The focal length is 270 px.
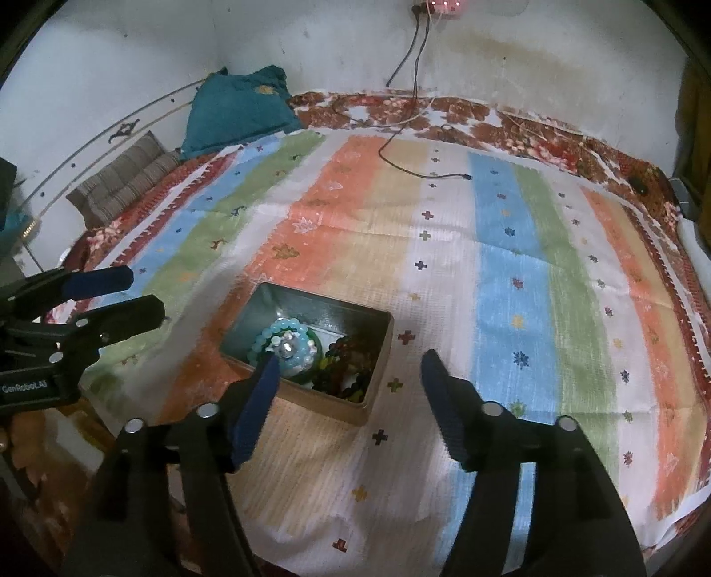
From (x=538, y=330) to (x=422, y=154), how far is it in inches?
18.79

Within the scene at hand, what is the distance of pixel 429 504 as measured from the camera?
0.172m

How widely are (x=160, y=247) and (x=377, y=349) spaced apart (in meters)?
0.444

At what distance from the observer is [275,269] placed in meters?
0.359

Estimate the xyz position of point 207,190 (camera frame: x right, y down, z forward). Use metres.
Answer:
(-0.341, -0.231, 0.537)

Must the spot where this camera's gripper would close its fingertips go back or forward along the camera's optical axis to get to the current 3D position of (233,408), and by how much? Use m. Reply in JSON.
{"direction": "back", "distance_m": 0.055}

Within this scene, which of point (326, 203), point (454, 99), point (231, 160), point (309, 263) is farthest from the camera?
point (454, 99)

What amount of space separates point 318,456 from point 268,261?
0.262m

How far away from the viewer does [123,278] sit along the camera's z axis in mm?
144

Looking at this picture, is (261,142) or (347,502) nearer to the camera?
(347,502)

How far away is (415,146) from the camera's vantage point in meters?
0.602

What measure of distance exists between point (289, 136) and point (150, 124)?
23.30 inches

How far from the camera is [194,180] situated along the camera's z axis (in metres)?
0.579

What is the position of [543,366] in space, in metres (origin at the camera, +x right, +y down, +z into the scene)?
(0.216, 0.087, 0.250)

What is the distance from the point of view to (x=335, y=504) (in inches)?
6.94

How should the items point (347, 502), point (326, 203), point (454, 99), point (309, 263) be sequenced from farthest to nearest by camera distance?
point (454, 99) > point (326, 203) > point (309, 263) > point (347, 502)

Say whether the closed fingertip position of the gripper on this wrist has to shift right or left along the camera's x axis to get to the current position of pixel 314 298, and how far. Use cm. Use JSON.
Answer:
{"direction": "left", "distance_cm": 3.9}

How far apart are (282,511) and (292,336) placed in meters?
0.185

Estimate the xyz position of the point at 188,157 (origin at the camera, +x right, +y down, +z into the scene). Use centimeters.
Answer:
(-52.3, -41.8, 66.7)

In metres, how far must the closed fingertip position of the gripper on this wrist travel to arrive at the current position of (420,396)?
0.146

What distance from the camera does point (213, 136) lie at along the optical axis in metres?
0.685

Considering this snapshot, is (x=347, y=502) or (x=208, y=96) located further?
(x=208, y=96)

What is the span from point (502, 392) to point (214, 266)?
1.347 ft

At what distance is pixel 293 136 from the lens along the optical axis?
0.676 metres

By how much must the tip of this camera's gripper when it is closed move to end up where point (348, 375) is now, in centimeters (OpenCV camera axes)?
(-0.7, 4.8, 13.4)

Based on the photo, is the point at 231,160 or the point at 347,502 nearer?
the point at 347,502

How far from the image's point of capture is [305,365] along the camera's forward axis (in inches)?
10.64
